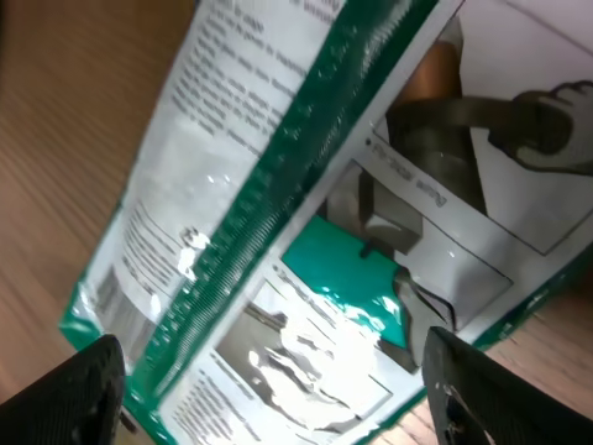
Taking depth into account, pixel x=561, y=95 and the packet near x=370, y=186 are 1.9 inches apart.
The scene depth at the packet near x=370, y=186 is 4.6 inches.
The estimated depth of pixel x=180, y=125 from the camera is 5.5 inches.
The distance between the lens and pixel x=297, y=183 is 5.0 inches.
When pixel x=224, y=68 and pixel x=159, y=205 are compared by camera distance, the farther is pixel x=159, y=205.
